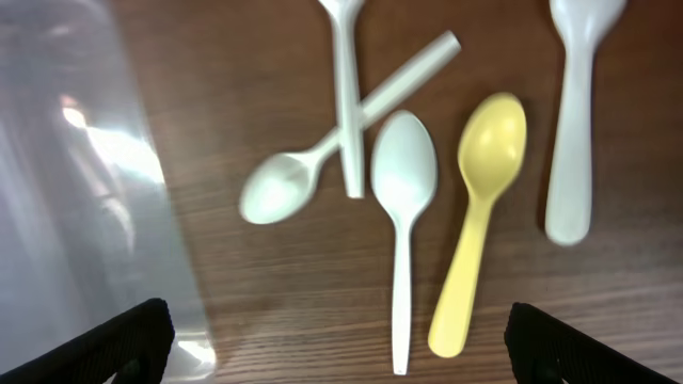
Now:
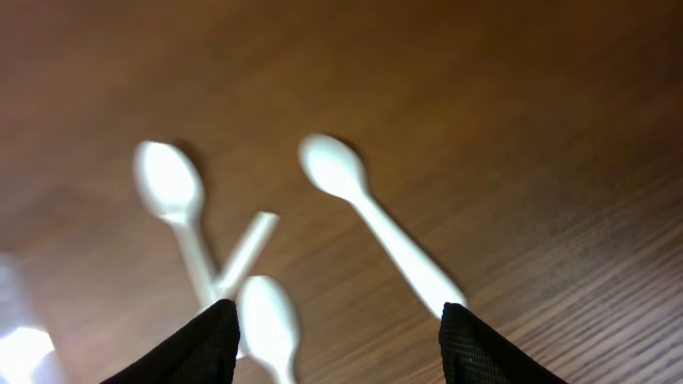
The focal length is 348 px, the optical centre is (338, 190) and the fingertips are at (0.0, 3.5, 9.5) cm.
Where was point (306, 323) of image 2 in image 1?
[444, 188]
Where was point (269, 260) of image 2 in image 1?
[428, 99]
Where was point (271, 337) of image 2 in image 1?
[402, 189]
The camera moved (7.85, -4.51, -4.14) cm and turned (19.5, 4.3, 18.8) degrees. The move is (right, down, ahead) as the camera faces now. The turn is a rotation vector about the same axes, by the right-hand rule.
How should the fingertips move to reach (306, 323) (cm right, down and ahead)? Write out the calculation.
In image 1: (444, 188)
Lens distortion: small
Without the rotation = (444, 188) rotated by (-19.5, -4.3, -18.8) degrees = (433, 276)
Parallax in x = 433 - 306 = 127 px
Pixels from centre = 433 - 338 = 95 px
Depth = (focal length × move right - pixels from centre × move ahead) / parallax = (348 × 7.85 - 95 × (-4.14)) / 127 = (2731.8 - (-393.3)) / 127 = 3125.1 / 127 = 24.6 cm
Right of the camera = (x - centre x) × depth / focal length = (306 - 338) × 24.6 / 348 = -2.3 cm
Down from the camera = (y - centre y) × depth / focal length = (323 - 190) × 24.6 / 348 = 9.4 cm
Offset = (right, down, depth) - fingertips = (-2.3, 9.4, 24.6) - (0.0, 3.5, 9.5) = (-2.3, 5.9, 15.1) cm
Would closing now pinch that exact spot? no
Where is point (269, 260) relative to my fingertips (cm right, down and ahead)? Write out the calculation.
In image 1: (428, 99)
Lens distortion: small
Without the rotation = (428, 99) rotated by (-19.5, -4.3, -18.8) degrees = (384, 199)
Parallax in x = 384 - 269 = 115 px
Pixels from centre = 384 - 338 = 46 px
Depth = (focal length × move right - pixels from centre × move ahead) / parallax = (348 × 7.85 - 46 × (-4.14)) / 115 = (2731.8 - (-190.44)) / 115 = 2922.24 / 115 = 25.4 cm
Right of the camera = (x - centre x) × depth / focal length = (269 - 338) × 25.4 / 348 = -5.0 cm
Down from the camera = (y - centre y) × depth / focal length = (260 - 190) × 25.4 / 348 = 5.1 cm
Offset = (right, down, depth) - fingertips = (-5.0, 5.1, 25.4) - (0.0, 3.5, 9.5) = (-5.0, 1.6, 15.9) cm
Would closing now pinch that exact spot? no
